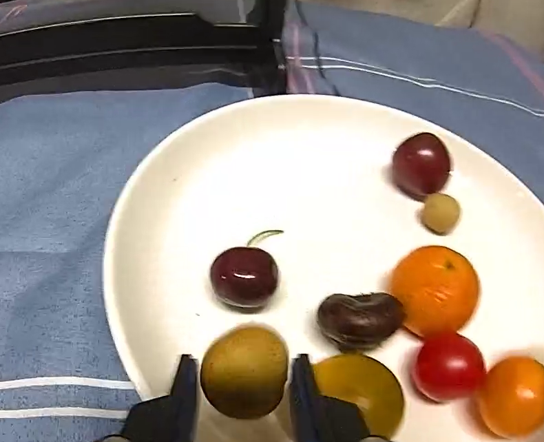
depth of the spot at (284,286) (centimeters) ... 19.8
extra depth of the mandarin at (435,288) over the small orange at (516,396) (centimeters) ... 3.6
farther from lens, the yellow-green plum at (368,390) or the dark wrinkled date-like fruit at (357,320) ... dark wrinkled date-like fruit
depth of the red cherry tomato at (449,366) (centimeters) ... 15.2
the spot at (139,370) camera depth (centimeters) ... 12.9
